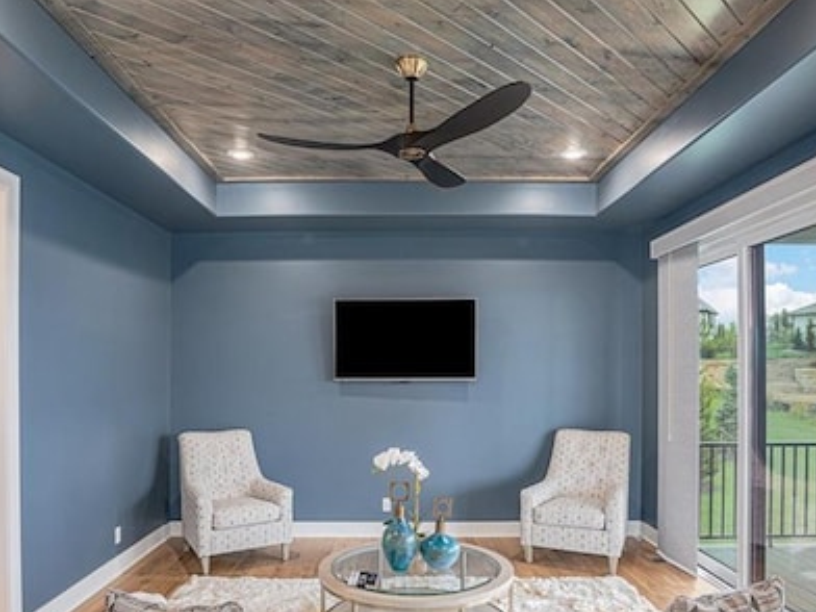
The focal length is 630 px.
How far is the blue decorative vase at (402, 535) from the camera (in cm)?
322.7
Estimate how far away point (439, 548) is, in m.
3.223
